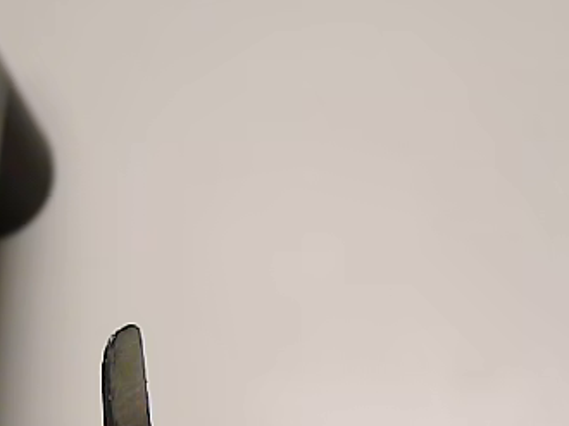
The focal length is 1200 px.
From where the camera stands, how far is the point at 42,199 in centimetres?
33.0

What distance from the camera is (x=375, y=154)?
0.32m

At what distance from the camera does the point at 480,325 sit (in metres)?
0.29

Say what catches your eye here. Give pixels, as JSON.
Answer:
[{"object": "thin dark blade", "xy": [125, 402]}]

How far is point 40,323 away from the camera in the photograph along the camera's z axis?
31.0cm

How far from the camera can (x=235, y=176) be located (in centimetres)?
32.0

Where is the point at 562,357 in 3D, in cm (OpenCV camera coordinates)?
(6.8, 3.5, 28.3)

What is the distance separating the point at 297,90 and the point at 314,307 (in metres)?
0.07

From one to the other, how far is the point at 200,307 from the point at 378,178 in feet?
0.19

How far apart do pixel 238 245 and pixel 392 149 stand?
4.8 cm

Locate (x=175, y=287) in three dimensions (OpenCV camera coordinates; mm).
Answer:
(-28, 19, 308)

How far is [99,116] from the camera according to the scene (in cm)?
33.6

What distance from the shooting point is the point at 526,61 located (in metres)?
0.32

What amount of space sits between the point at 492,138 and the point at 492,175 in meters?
0.01

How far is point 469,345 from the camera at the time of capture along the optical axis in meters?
0.29
